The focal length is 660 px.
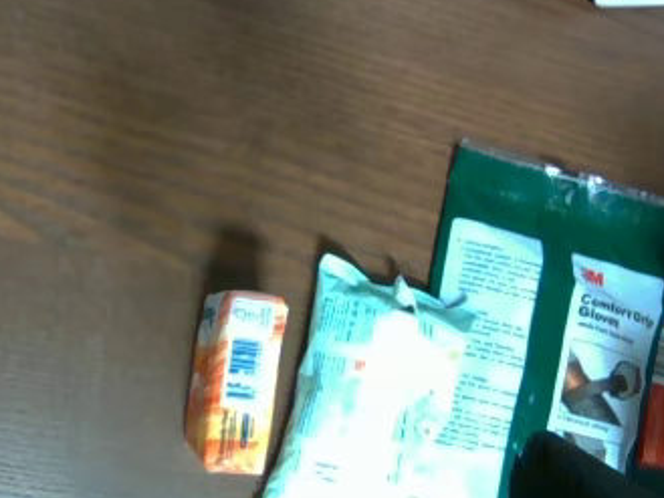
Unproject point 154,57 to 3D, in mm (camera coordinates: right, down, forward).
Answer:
(-91, -98, 325)

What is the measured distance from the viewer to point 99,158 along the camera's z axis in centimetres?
31.0

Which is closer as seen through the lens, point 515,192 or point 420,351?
point 420,351

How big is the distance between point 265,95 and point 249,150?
0.031 metres

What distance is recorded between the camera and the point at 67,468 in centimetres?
29.1

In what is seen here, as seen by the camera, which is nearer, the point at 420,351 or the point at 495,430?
the point at 420,351

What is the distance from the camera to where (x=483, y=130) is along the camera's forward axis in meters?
0.384

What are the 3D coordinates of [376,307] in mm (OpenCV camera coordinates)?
(20, 28, 321)

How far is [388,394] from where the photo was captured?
318mm

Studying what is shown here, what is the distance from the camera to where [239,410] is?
0.269 metres

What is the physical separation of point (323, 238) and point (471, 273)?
0.081m

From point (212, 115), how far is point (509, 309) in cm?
18.5

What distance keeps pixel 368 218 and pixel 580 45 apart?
177 millimetres

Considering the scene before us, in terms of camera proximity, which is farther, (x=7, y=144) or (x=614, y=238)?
(x=614, y=238)

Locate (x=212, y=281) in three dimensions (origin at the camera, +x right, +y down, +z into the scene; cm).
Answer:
(-6.0, 1.6, 32.3)

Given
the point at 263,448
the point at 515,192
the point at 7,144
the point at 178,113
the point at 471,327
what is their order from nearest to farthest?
1. the point at 263,448
2. the point at 7,144
3. the point at 178,113
4. the point at 471,327
5. the point at 515,192

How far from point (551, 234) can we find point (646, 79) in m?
0.130

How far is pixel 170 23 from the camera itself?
33.0 centimetres

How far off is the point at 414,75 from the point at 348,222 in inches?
3.70

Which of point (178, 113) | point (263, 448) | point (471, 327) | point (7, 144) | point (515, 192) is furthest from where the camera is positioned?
point (515, 192)

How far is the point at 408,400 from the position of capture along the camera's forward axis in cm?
32.2

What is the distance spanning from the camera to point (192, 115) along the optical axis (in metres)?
0.328

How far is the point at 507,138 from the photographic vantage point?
38.9 centimetres
